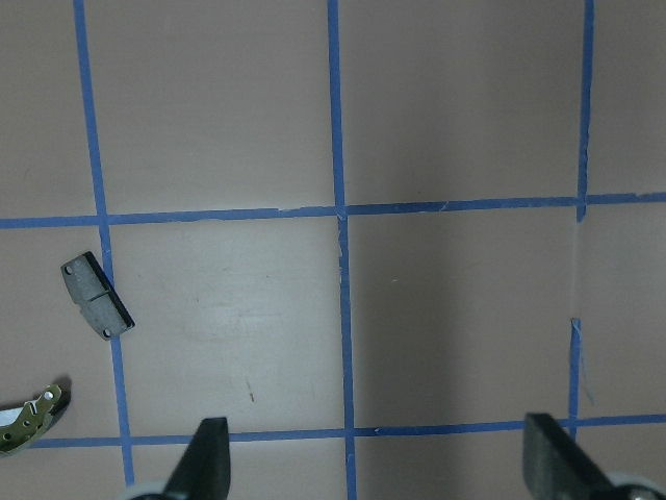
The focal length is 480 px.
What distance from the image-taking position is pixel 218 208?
0.48 m

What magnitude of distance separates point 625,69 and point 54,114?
21.88 inches

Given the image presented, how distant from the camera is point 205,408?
51.4 cm

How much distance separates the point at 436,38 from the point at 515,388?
0.36m

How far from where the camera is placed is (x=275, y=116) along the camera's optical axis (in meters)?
0.47

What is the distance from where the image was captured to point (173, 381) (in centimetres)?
50.9

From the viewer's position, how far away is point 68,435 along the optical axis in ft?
1.70

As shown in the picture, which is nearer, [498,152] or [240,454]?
[498,152]

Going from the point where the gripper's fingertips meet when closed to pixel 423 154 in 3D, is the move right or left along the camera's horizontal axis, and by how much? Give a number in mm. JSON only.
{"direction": "right", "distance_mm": 74}

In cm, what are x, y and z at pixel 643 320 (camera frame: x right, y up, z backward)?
(32.2, -7.1, -50.3)

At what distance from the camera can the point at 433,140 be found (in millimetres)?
474

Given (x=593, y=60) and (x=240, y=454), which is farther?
(x=240, y=454)

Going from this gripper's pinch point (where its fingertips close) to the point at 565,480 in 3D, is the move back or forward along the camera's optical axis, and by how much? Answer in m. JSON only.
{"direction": "back", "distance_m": 0.042}

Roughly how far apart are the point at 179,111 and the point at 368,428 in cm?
37.9

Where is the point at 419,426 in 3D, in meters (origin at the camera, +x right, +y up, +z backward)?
(0.090, -0.187, -0.518)

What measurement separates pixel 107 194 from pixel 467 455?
0.47 meters

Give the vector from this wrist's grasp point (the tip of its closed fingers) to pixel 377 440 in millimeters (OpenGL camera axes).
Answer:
(32, -145, -360)

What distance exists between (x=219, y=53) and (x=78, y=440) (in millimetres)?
429

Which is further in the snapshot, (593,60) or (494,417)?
(494,417)

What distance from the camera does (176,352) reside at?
1.655 feet

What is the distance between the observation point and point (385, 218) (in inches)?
19.10

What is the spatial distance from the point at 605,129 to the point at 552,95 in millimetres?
64

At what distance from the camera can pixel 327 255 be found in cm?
49.1

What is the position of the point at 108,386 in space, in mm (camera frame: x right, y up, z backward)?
(-240, -143, -509)

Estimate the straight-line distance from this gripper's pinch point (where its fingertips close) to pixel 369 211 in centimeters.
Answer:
33.9
